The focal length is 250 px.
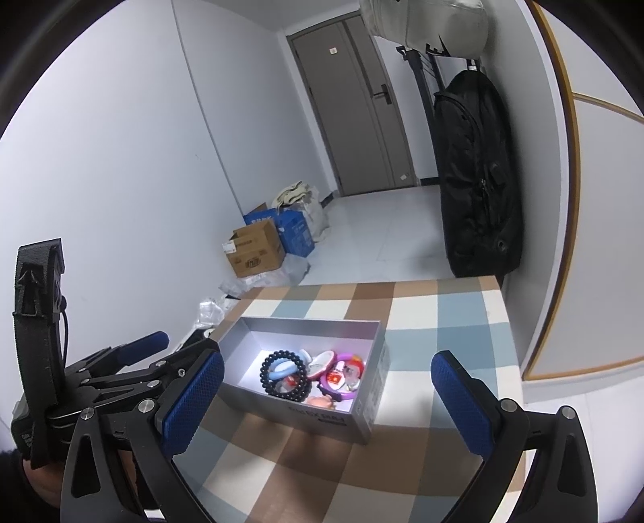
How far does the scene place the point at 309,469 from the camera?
171 mm

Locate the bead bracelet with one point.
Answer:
(282, 376)

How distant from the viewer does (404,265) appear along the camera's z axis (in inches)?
46.68

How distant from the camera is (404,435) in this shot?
0.580 feet

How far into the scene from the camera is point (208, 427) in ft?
0.753

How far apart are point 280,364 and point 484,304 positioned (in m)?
0.258

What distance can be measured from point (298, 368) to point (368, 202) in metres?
2.159

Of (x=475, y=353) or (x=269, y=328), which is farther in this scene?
(x=269, y=328)

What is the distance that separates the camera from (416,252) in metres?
1.257

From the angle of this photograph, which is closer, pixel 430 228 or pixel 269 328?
pixel 269 328

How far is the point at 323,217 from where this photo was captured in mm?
1777

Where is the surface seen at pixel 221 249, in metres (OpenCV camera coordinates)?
(-0.587, -0.166, 1.274)

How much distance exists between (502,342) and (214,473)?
0.331 m

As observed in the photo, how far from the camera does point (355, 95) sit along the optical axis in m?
1.911

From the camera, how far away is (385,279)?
1.141 metres

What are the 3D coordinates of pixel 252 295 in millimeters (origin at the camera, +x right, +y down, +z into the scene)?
(-149, 30, 469)

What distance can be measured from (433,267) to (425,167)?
152.8 centimetres

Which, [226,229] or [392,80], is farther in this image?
[392,80]
